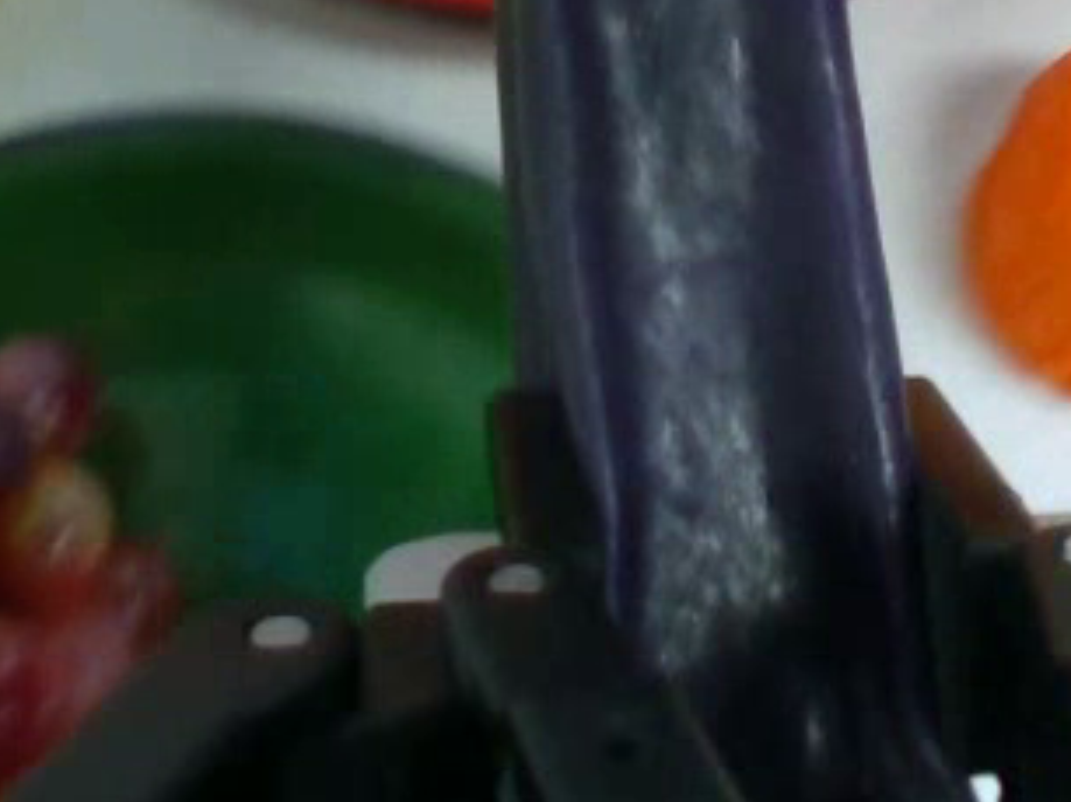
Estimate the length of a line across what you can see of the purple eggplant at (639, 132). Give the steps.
True size ≈ 3.1 cm
Edge pixels: (505, 146), (856, 111)
Size in the image = √((856 − 505)² + (146 − 111)²) = 353 px
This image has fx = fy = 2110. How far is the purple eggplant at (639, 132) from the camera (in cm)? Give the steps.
Distance from the camera = focal length × true size ÷ size in the image = 2110 × 3.1 ÷ 353 = 18.5 cm
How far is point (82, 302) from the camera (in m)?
0.37
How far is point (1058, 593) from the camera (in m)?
0.15
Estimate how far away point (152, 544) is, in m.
0.36
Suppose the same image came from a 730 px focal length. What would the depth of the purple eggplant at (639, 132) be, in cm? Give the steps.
Distance from the camera = focal length × true size ÷ size in the image = 730 × 3.1 ÷ 353 = 6.4 cm
